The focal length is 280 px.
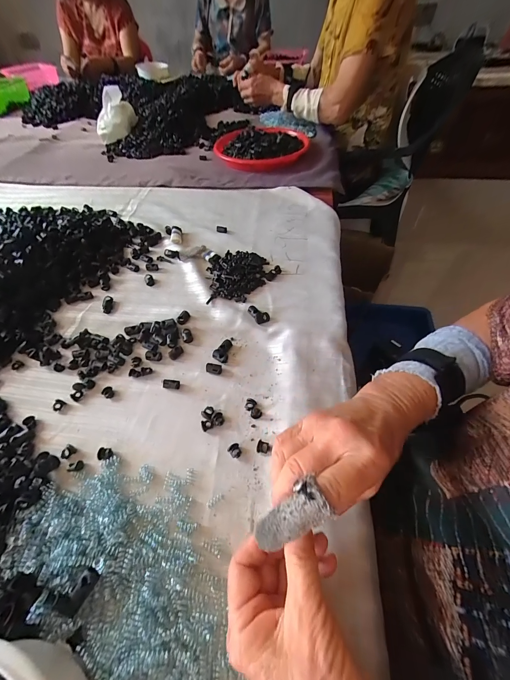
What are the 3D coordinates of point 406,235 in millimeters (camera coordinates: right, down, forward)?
(702, -482, 1292)

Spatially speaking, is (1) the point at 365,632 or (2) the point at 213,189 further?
(2) the point at 213,189

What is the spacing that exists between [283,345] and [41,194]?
0.715 m

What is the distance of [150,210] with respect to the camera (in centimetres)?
59.1

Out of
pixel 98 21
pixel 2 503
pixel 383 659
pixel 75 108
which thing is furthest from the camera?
pixel 98 21

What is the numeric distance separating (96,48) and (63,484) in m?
1.760

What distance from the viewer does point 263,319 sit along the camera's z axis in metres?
0.394

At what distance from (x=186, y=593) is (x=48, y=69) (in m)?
1.837

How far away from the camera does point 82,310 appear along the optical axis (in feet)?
1.393

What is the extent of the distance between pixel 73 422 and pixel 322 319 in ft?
1.093

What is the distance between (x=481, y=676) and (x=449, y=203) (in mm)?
1354

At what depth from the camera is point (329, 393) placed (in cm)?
33.1

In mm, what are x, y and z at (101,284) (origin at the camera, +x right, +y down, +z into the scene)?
(-247, -89, 448)

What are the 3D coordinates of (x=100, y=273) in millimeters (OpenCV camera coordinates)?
(-255, -110, 460)

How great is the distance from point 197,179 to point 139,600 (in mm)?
709

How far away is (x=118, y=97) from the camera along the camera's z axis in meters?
0.804

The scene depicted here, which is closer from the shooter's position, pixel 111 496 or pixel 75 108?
pixel 111 496

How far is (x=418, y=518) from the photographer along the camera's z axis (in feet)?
0.934

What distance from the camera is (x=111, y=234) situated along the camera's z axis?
519mm

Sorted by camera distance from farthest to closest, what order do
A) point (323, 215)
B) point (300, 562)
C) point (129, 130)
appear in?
point (129, 130) > point (323, 215) > point (300, 562)

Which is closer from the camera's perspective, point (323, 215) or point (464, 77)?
point (323, 215)

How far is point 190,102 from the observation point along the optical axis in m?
0.827

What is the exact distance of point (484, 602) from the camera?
0.675ft
